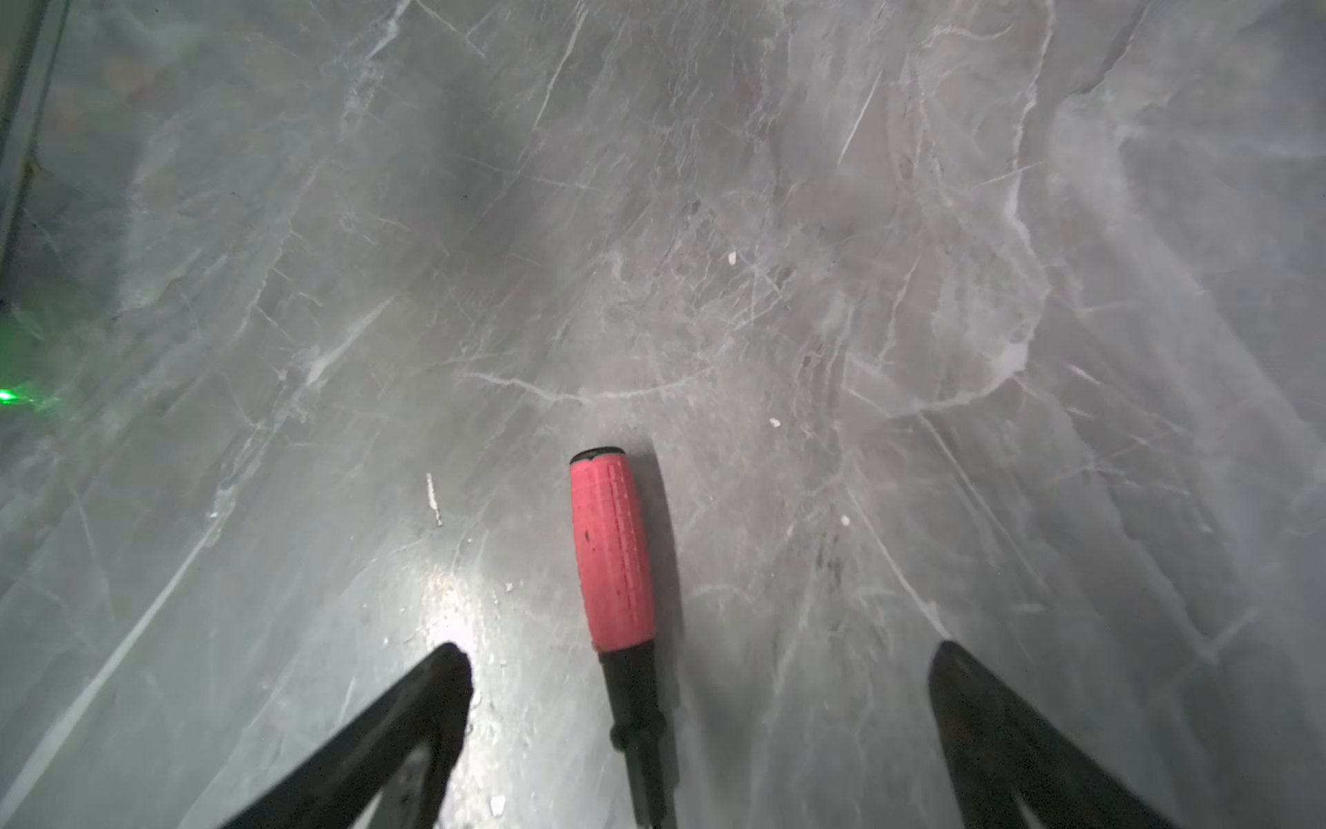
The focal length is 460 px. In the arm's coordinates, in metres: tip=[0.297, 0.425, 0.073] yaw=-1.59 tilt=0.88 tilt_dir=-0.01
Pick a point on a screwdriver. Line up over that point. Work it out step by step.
Screwdriver: pixel (615, 579)
Going straight down, the gripper lands at: (684, 648)
Error right in the picture: about -0.019 m
Error up in the picture: about 0.018 m
Picture right, in the arm's axes = (cos(yaw), sin(yaw)) = (cos(-1.59), sin(-1.59)) = (-0.019, -1.000)
Picture up, in the arm's axes = (-sin(yaw), cos(yaw)) = (1.000, -0.019)
Move = error right * picture right + error up * picture up = -0.019 * (-0.019, -1.000) + 0.018 * (1.000, -0.019) = (0.018, 0.019) m
New position = tip + move = (0.297, 0.425) + (0.018, 0.019) = (0.315, 0.444) m
Length of the move = sqrt(0.018^2 + 0.019^2) = 0.026 m
Already lined up (within 0.02 m)? 0.026 >= 0.02, so no
